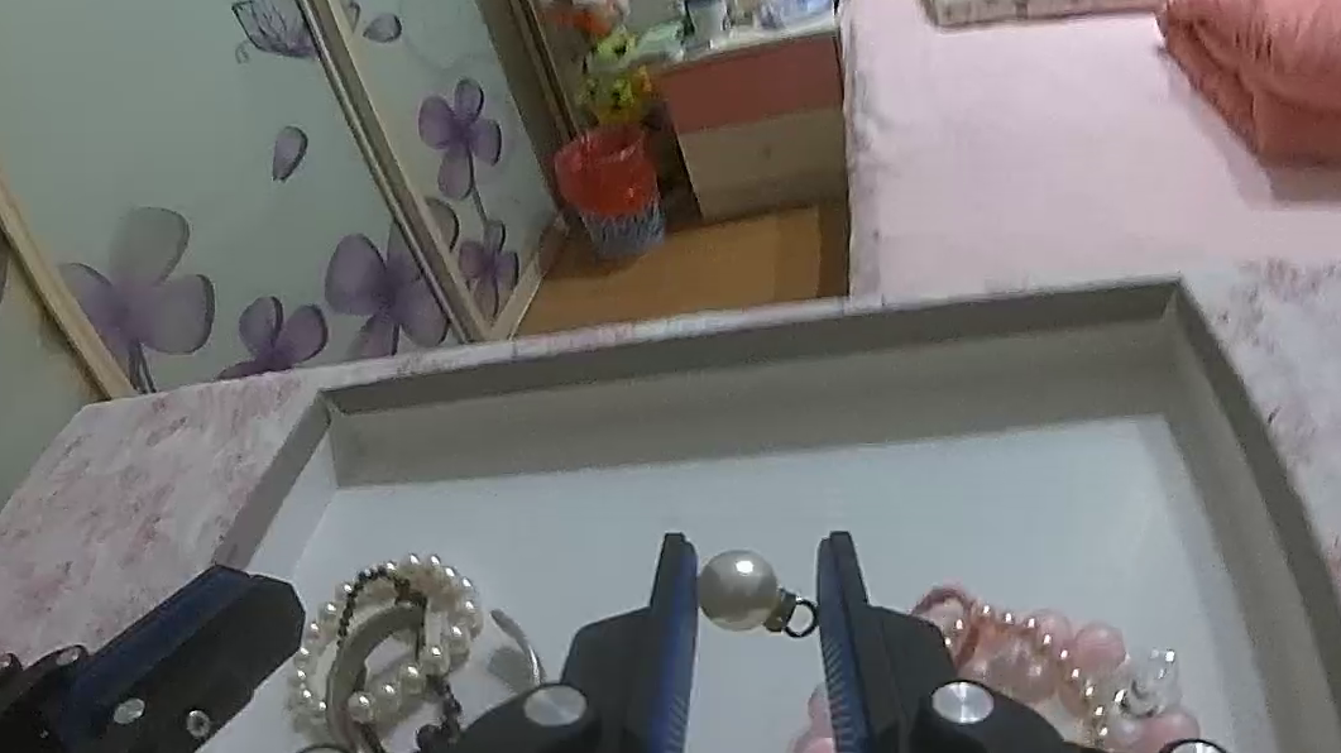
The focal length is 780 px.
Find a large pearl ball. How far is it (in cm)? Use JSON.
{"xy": [736, 585], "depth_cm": 12.0}
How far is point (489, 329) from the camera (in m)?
1.736
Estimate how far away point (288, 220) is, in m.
1.173
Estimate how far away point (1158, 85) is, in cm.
112.2
